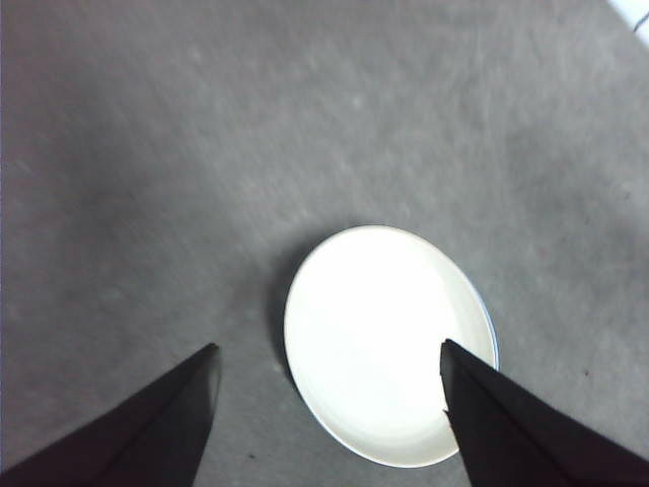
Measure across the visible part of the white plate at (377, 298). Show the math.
Real size ≈ 19.8 cm
Edges: (339, 441), (431, 245)
Size in pixels = √((431 - 339)² + (441 - 245)²) = 217 px
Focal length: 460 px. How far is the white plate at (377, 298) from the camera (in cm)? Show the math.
Distance from the camera = focal length × real size / size in pixels = 460 × 19.8 / 217 = 42.0 cm
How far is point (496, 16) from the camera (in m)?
0.645
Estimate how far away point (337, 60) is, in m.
0.532
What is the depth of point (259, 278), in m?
0.410
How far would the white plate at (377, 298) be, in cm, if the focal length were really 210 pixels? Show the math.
Distance from the camera = focal length × real size / size in pixels = 210 × 19.8 / 217 = 19.2 cm
